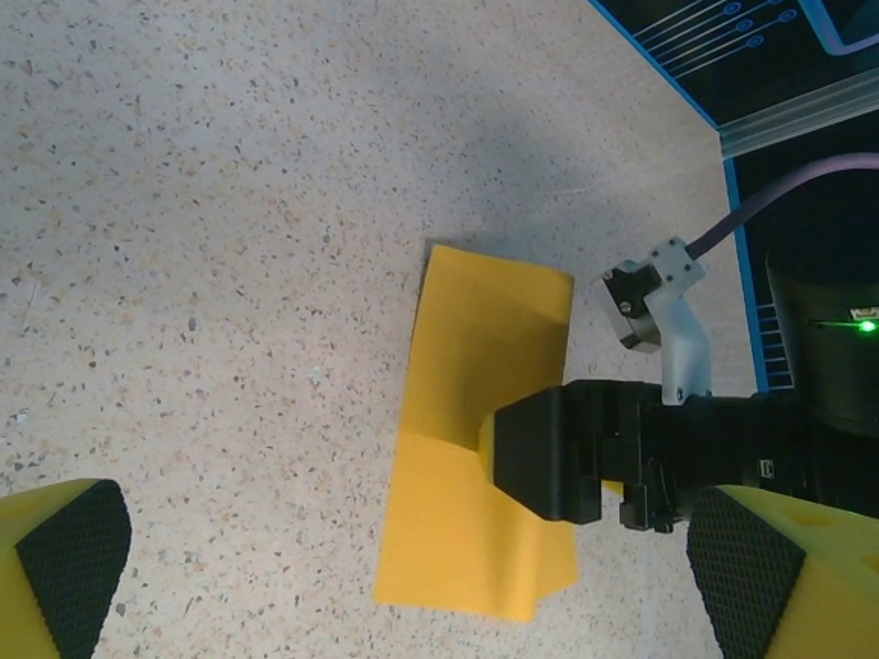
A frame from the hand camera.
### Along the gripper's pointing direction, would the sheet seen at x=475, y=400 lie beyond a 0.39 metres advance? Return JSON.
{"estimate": false}

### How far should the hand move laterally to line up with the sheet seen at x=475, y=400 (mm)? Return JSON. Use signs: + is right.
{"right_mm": 39}

